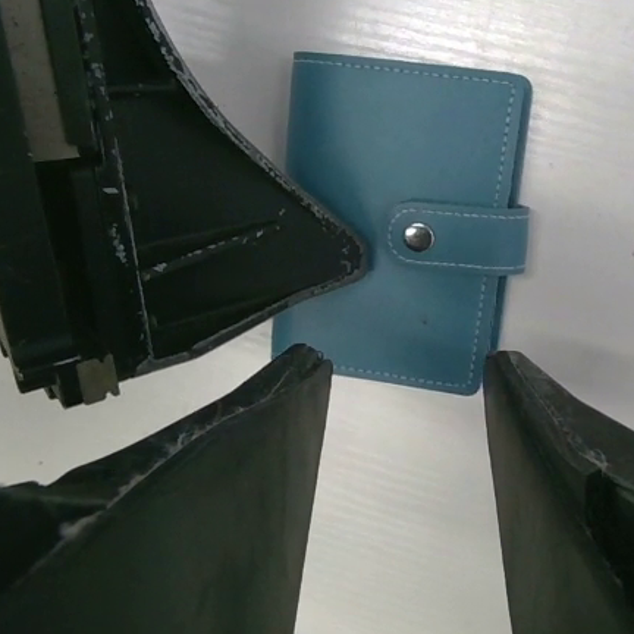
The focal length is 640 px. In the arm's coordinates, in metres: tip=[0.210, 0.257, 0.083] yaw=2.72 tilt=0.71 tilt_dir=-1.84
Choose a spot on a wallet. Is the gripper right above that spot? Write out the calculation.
Wallet: at (407, 131)
Going straight down, the gripper lands at: (429, 307)
Offset right in the picture: about -0.008 m
Offset up in the picture: about 0.057 m
Picture right, in the arm's axes = (cos(yaw), sin(yaw)) = (cos(2.72), sin(2.72)) = (-0.912, 0.409)
Picture up, in the arm's axes = (-sin(yaw), cos(yaw)) = (-0.409, -0.912)
Move = offset right * picture right + offset up * picture up = -0.008 * (-0.912, 0.409) + 0.057 * (-0.409, -0.912) = (-0.016, -0.055) m
Target = tip + move = (0.210, 0.257) + (-0.016, -0.055) = (0.194, 0.202) m
Distance to move = sqrt((-0.016)^2 + (-0.055)^2) = 0.057 m
Lined up (within 0.02 m)? 0.057 >= 0.02, so no
